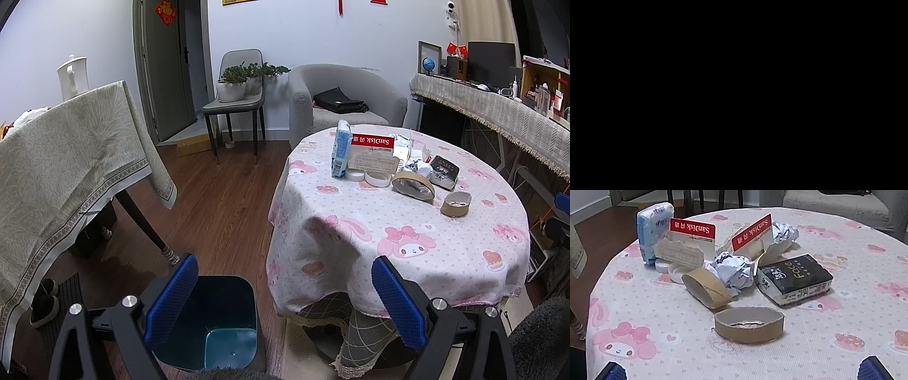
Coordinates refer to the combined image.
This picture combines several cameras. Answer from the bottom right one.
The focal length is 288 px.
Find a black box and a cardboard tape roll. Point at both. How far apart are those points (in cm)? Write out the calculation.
Black box: at (797, 278), depth ~ 30.5 cm
Cardboard tape roll: at (707, 289), depth ~ 28.7 cm
Difference in the image plane ~ 9.4 cm
Depth difference = 30.5 - 28.7 = 1.8 cm
Total distance = sqrt(difference in the image plane**2 + depth difference**2) = sqrt(9.4**2 + 1.8**2) = 9.6 cm
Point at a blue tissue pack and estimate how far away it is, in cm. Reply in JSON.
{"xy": [653, 231], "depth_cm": 35.1}
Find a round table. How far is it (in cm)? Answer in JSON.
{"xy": [836, 360], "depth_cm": 23.4}
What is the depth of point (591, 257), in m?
1.553
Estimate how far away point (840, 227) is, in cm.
49.9
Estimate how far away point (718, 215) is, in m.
0.541
